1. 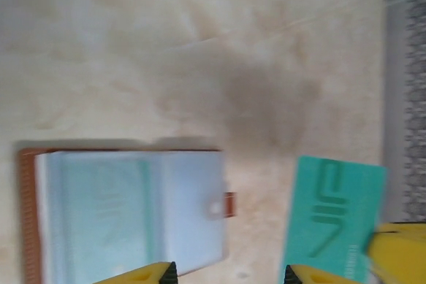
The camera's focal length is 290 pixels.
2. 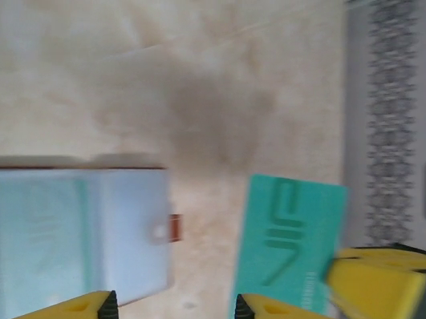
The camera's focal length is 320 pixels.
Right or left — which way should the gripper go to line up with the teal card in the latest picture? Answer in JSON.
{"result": "right"}

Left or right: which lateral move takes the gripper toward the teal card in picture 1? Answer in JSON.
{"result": "right"}

